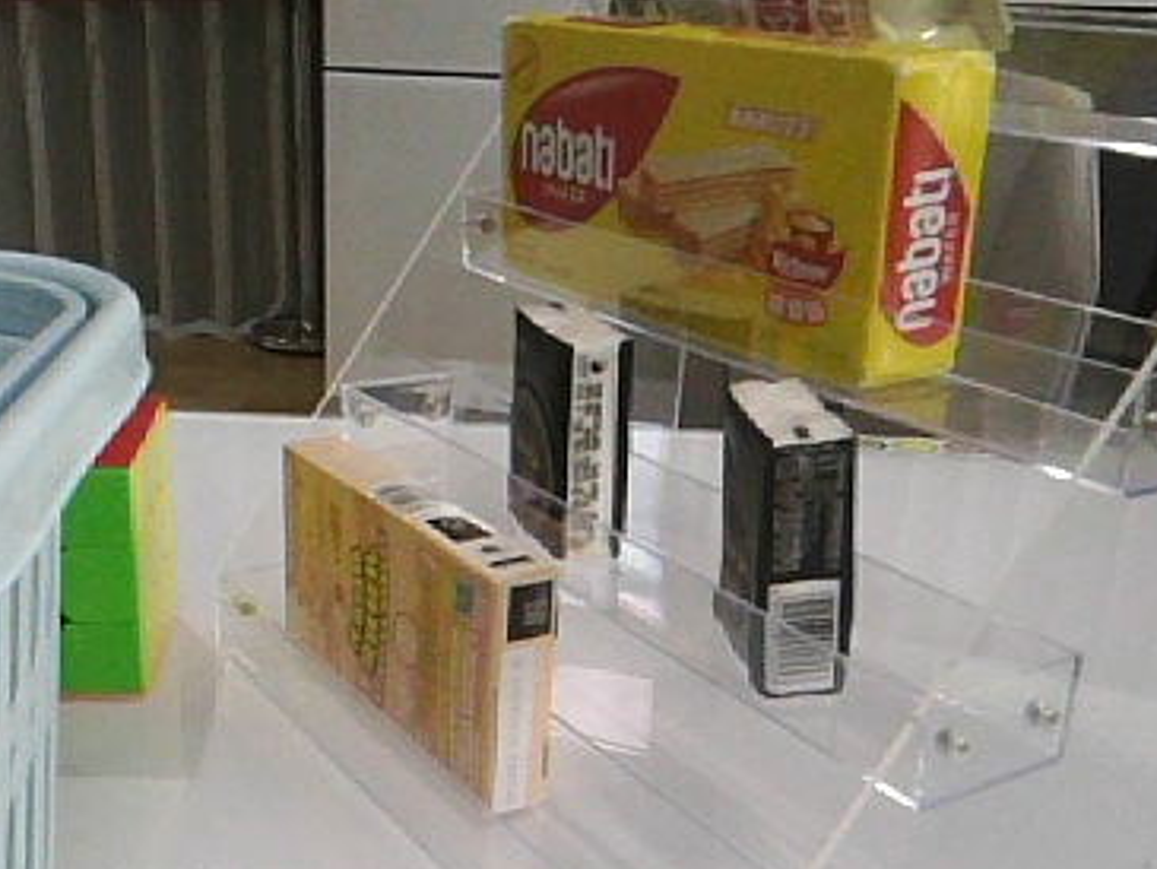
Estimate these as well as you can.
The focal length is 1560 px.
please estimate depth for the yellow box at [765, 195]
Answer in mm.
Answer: 467 mm
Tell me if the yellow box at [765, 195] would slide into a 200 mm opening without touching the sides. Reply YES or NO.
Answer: YES
